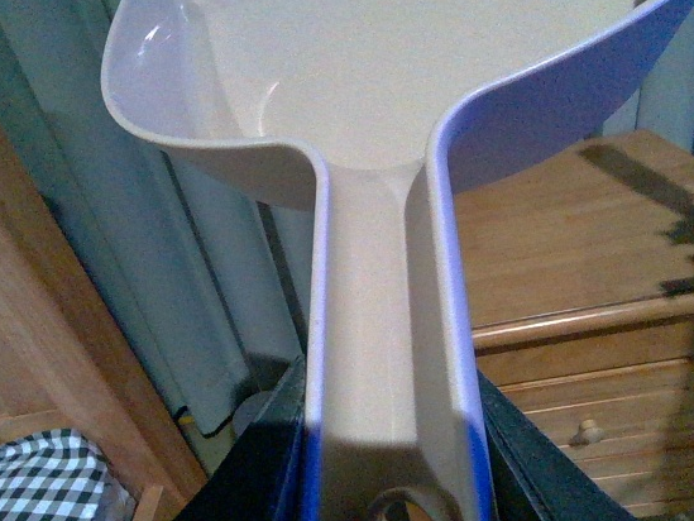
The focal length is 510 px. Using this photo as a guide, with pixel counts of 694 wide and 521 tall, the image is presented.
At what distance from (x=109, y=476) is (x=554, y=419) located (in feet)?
1.589

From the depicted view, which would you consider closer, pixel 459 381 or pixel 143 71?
pixel 459 381

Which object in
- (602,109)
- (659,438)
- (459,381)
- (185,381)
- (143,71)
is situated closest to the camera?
(459,381)

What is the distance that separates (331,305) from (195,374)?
0.990m

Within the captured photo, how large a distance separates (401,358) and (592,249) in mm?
544

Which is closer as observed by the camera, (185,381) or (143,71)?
(143,71)

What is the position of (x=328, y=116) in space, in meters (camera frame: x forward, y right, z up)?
(0.218, -0.008, 0.062)

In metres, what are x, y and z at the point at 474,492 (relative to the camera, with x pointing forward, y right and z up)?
(0.071, 0.018, -0.033)

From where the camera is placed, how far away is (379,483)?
85mm

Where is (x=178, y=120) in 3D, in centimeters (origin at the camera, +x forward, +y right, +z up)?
(21.9, -7.4, 6.1)

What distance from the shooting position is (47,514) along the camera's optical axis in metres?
0.435

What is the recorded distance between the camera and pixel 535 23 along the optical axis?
0.638 feet

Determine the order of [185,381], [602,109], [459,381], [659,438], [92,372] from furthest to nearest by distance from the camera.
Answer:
[185,381] > [659,438] > [92,372] > [602,109] > [459,381]

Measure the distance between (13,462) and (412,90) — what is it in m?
0.529

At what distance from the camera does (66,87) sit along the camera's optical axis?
689 mm

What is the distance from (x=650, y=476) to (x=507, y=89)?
715mm

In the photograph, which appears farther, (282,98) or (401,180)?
(282,98)

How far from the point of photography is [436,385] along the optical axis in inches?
3.25

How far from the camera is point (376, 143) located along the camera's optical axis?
20.3 centimetres

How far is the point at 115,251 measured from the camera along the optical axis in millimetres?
840

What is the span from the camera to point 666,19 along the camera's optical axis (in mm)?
105

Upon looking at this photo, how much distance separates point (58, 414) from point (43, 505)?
3.37 inches

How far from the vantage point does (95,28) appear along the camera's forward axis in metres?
0.689
